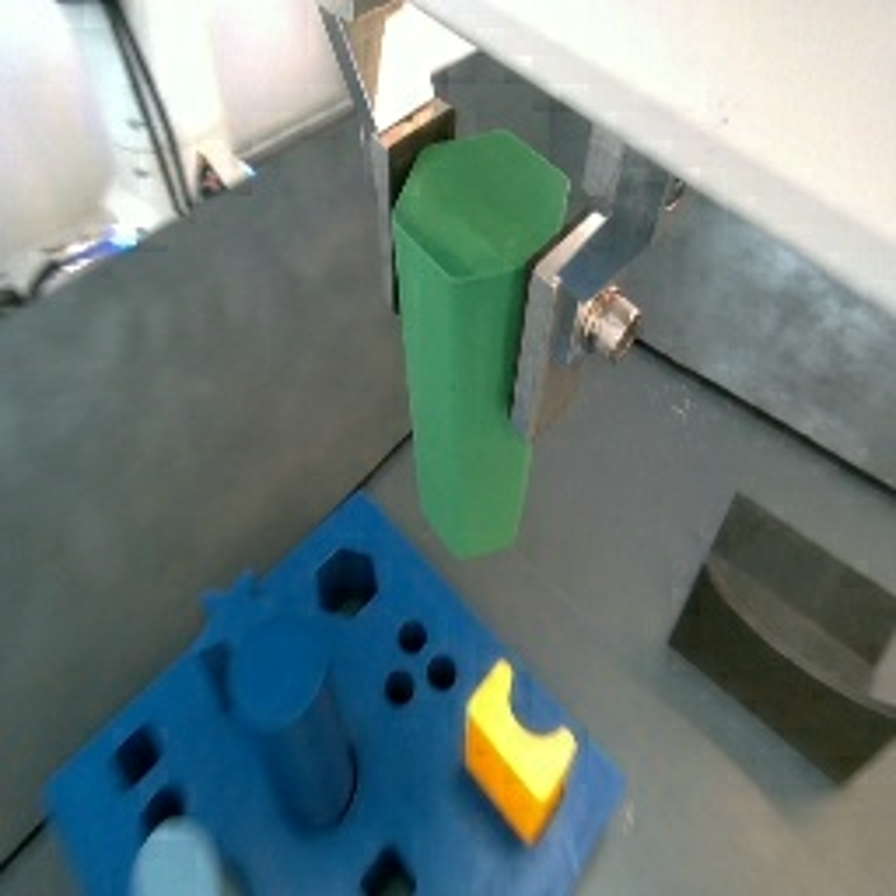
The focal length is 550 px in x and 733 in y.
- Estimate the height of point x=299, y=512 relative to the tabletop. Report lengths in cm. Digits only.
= 1.9
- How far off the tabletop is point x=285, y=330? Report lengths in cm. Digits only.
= 9.2
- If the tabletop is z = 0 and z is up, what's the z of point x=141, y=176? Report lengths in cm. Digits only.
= 12.4
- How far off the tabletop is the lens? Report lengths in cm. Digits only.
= 36.1
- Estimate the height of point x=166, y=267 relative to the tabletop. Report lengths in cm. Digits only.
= 14.5
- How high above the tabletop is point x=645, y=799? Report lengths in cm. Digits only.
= 0.0
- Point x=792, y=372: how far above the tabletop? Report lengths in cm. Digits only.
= 3.4
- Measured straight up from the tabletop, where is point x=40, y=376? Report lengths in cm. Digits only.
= 13.7
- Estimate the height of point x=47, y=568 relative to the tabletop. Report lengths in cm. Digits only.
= 7.7
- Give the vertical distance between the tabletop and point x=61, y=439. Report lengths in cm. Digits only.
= 11.3
